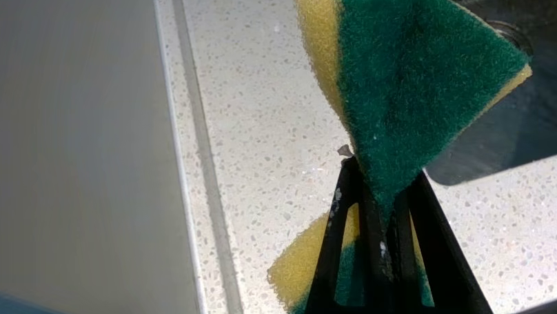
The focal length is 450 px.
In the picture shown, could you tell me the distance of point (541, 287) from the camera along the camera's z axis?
0.900 feet

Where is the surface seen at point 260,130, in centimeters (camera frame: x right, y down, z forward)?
(-1.4, -2.1, 38.2)

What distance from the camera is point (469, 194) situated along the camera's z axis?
316 millimetres

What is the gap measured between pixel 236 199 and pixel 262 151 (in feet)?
0.151

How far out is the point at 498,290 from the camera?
279mm

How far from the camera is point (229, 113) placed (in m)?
0.394

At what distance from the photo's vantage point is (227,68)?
418mm

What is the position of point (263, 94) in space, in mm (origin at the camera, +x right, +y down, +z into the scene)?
(-11, -54, 400)

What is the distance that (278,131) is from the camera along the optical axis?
1.246 ft

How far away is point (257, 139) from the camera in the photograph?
378mm

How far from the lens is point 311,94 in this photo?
0.392 metres

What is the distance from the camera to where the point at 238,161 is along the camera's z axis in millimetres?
370

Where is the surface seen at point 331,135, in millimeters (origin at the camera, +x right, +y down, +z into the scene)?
(45, -18, 372)
